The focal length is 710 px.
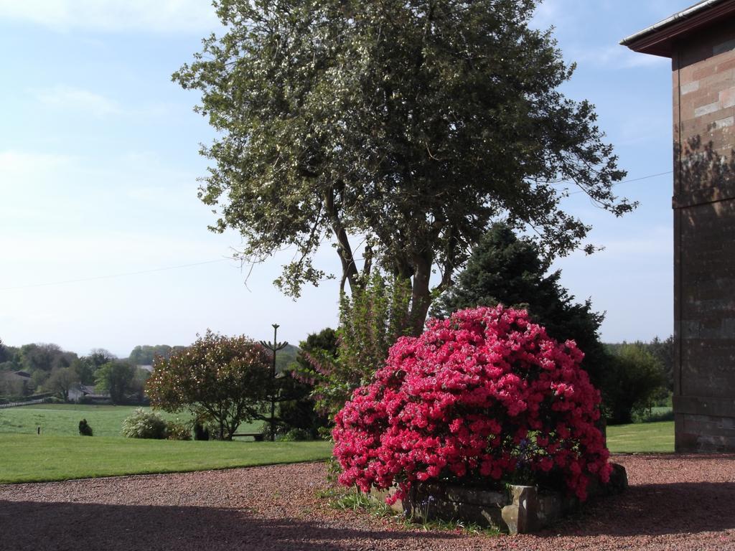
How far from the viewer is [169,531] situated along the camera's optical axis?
687 cm

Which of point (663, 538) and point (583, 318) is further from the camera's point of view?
point (583, 318)

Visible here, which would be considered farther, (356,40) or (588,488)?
(356,40)

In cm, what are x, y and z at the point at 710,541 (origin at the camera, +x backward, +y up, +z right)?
(-602, -225, 290)

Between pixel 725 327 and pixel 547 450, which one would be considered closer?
pixel 547 450

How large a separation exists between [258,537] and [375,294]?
4318 mm

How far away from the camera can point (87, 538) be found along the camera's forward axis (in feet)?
22.0

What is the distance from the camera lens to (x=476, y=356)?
722 centimetres

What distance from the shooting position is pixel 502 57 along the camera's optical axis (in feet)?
47.2

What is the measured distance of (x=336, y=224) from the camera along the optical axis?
55.2 ft

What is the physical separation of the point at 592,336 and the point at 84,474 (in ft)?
28.1

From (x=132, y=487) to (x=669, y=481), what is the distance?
278 inches

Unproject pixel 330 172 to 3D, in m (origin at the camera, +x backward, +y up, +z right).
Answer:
(-14.90, 2.15, -0.77)

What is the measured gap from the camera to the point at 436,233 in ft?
51.2

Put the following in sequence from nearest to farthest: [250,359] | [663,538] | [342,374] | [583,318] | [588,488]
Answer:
1. [663,538]
2. [588,488]
3. [342,374]
4. [583,318]
5. [250,359]

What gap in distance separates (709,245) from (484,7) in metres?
6.46

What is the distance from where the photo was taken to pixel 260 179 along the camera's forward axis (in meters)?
16.2

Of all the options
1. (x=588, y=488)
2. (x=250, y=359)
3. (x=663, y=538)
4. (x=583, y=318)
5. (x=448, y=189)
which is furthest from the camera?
(x=250, y=359)

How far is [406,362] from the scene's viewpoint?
784 centimetres

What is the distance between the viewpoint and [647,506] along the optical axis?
7.50 meters

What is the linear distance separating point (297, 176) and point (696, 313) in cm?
870

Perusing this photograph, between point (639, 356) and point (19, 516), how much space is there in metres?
23.5

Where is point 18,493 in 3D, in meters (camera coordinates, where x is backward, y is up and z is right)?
(-9.31, -2.85, -4.57)
